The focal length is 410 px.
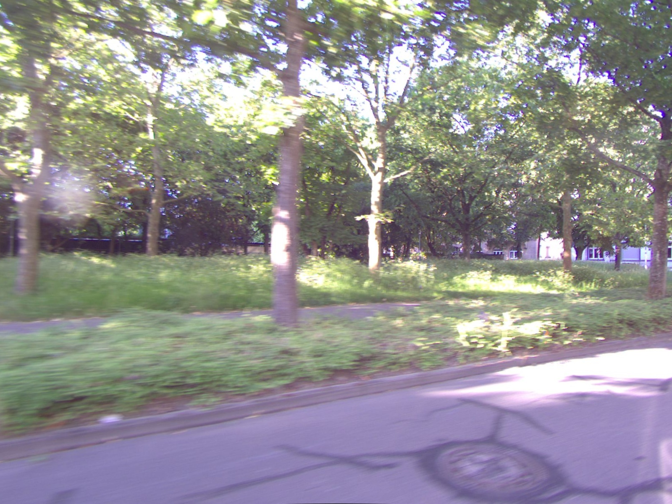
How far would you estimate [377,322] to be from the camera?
22.3ft

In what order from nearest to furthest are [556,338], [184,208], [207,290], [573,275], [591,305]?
[556,338]
[591,305]
[207,290]
[573,275]
[184,208]

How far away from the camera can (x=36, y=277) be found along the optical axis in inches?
400

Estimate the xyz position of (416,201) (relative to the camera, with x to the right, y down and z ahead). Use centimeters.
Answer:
(517, -312, 2649)

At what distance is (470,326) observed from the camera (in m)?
6.67

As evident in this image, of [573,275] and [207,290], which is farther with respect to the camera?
[573,275]

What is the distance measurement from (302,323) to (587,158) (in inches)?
429

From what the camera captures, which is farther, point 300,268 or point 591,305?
point 300,268

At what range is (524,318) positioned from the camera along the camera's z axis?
7134mm

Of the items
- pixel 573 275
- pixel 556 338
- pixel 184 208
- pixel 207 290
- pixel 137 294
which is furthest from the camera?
pixel 184 208

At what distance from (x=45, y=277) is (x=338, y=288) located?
24.3ft

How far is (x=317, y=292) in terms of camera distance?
11.2 meters

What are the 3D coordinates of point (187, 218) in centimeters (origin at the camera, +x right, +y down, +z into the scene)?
(-879, -192, 2455)

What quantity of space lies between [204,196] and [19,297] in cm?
1688

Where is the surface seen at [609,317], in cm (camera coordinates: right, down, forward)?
(530, 122, 793)

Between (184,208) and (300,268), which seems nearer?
(300,268)

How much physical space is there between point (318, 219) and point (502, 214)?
530 inches

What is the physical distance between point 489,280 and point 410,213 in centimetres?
1278

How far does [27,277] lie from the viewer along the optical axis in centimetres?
948

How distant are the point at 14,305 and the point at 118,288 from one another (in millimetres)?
1900

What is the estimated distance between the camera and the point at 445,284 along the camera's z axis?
1412 cm

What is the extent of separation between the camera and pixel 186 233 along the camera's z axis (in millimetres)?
25357

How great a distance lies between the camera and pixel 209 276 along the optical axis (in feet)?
37.8
